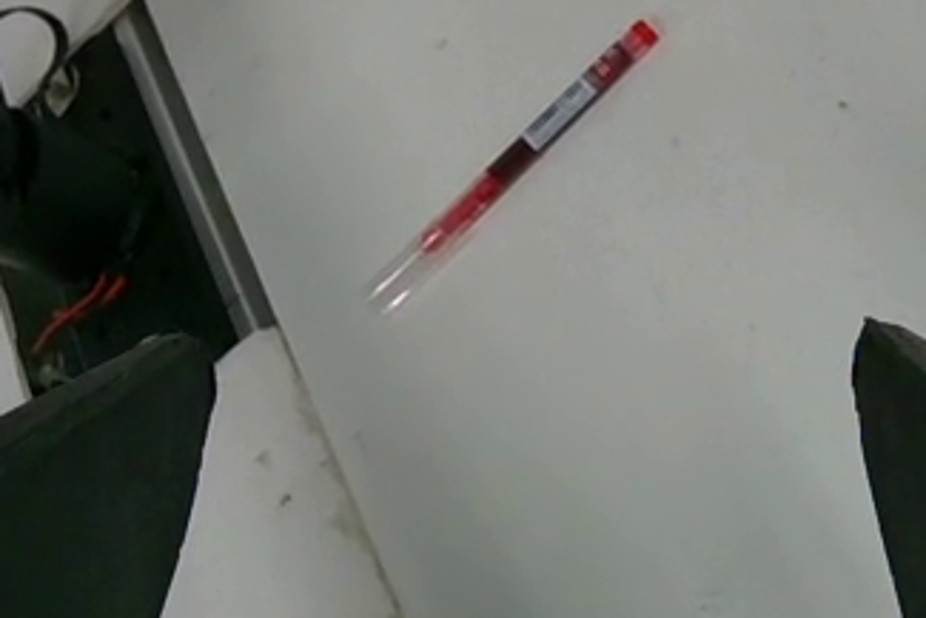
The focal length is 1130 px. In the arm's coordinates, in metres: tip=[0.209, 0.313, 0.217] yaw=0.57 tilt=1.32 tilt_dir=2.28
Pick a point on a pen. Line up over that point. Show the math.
Pen: at (440, 237)
Going straight down, the gripper lands at: (891, 526)
Error right in the picture ≈ -0.148 m
Error up in the picture ≈ 0.112 m
Picture right, in the arm's axes = (cos(yaw), sin(yaw)) = (cos(0.57), sin(0.57)) = (0.842, 0.540)
Picture up, in the arm's axes = (-sin(yaw), cos(yaw)) = (-0.540, 0.842)
Move = error right × picture right + error up × picture up = -0.148 × (0.842, 0.540) + 0.112 × (-0.540, 0.842) = (-0.185, 0.014) m
New position = tip + move = (0.209, 0.313) + (-0.185, 0.014) = (0.024, 0.327) m
Distance to move = √((-0.185)² + 0.014²) = 0.186 m
Lined up already (within 0.02 m)? 0.186 ≥ 0.02, so no
